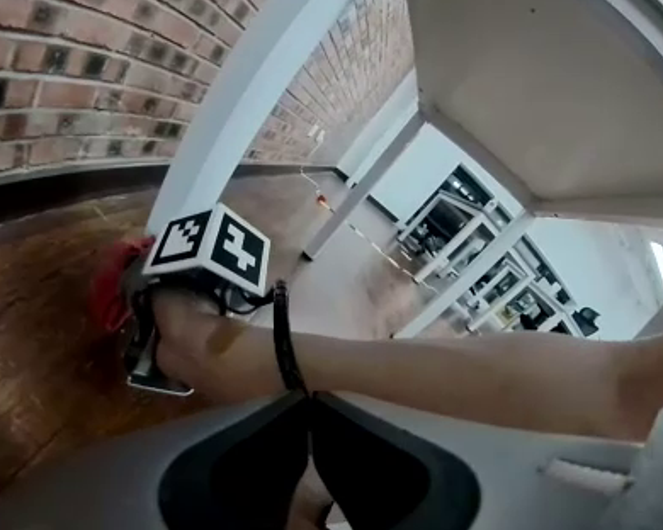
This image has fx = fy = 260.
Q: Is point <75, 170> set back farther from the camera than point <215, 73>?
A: No.
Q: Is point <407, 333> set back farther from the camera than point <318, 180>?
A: No.
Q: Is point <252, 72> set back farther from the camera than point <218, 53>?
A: No.
